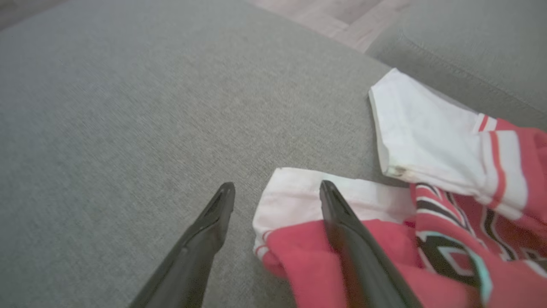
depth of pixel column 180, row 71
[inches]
about 7.6 inches
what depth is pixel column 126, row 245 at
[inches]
about 4.9 inches
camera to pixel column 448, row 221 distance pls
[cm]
about 9.4 centimeters
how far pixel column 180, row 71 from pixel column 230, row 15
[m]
about 0.120 meters
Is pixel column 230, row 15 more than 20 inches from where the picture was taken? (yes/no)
no
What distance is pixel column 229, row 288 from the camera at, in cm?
about 11.4 centimeters
